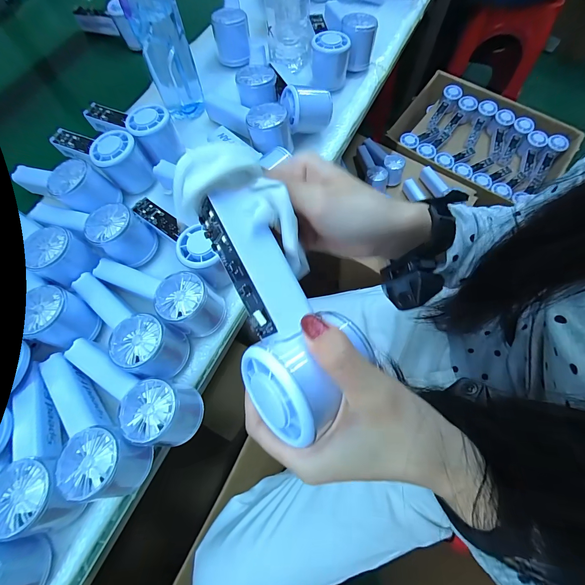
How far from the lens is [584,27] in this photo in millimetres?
1340

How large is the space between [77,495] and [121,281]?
20.1 centimetres

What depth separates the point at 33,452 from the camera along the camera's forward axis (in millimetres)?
270

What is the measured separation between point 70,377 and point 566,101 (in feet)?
7.476

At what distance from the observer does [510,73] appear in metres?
1.428

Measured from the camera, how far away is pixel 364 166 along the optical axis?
87.0 centimetres

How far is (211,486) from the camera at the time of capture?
2.074 ft

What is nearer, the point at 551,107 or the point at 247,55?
the point at 247,55

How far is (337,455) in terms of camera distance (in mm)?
155

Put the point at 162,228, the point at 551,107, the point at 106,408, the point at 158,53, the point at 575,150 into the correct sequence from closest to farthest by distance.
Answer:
the point at 106,408
the point at 162,228
the point at 158,53
the point at 575,150
the point at 551,107

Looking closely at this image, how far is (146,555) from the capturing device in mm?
538

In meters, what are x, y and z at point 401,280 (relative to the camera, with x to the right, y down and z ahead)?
(0.089, -0.010, 0.243)

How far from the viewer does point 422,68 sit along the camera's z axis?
4.060ft

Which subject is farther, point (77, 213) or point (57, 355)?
point (77, 213)

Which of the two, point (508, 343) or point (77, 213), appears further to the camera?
point (77, 213)

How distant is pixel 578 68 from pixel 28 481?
2315 millimetres

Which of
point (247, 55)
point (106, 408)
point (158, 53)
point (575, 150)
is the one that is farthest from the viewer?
point (575, 150)

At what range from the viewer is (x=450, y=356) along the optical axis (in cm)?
34.9

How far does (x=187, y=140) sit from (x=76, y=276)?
0.812 ft

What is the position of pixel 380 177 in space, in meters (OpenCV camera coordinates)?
(0.220, -0.288, 0.753)

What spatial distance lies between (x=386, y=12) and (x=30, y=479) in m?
0.848

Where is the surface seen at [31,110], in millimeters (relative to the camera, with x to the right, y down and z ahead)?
(-614, -429, 704)

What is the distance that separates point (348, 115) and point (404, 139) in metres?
0.521
